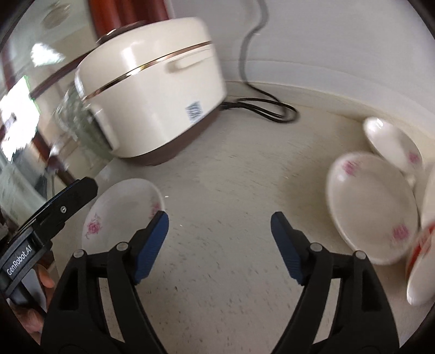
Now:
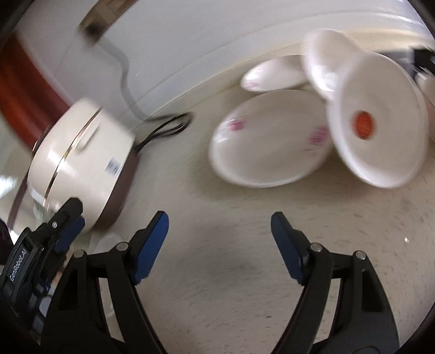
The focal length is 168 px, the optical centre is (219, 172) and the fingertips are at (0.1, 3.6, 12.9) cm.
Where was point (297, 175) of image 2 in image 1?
[377, 259]
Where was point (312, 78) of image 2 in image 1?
[425, 186]
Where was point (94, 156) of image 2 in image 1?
[181, 87]
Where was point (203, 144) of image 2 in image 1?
[304, 158]
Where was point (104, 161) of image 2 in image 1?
[189, 98]
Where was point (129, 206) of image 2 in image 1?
[184, 161]
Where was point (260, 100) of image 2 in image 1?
[375, 160]
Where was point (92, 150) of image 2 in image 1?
[182, 78]
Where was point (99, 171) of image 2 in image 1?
[176, 106]
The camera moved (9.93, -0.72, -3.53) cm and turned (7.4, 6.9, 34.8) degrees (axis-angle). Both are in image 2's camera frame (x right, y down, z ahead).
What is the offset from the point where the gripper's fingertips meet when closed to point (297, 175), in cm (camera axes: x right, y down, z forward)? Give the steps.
Match in image 1: (377, 259)
Lens distortion: too large to triangulate
Estimated depth ≈ 13.7 cm
Right of the camera ≈ 7.0 cm
Down from the camera ≈ 0.3 cm
Offset = (right, down, depth) - fingertips = (7.0, 0.3, 13.7) - (0.1, 3.6, 12.9) = (6.9, -3.3, 0.8) cm
Between the fingers? no
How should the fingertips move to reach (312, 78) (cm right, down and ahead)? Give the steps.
Match in image 1: (425, 186)
Lens distortion: too large to triangulate
Estimated depth ≈ 14.6 cm
Right of the camera ≈ 10.6 cm
Down from the camera ≈ -10.6 cm
Offset = (right, down, depth) - fingertips = (10.6, -10.6, 14.6) - (0.1, 3.6, 12.9) = (10.5, -14.2, 1.7) cm
Between the fingers? no
